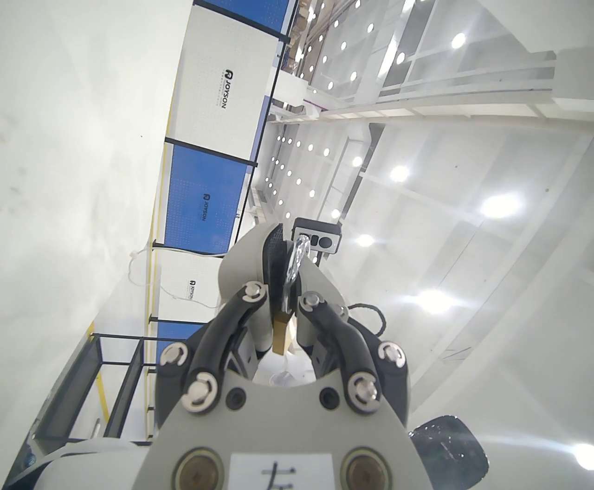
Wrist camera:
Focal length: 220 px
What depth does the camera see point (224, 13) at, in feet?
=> 7.0
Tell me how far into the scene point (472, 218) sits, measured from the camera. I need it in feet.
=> 18.5
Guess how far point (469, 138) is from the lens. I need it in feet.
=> 19.1
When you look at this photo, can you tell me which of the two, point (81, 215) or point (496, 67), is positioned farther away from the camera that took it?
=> point (496, 67)
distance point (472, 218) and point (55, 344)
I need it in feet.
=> 24.6
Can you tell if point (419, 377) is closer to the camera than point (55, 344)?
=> nope
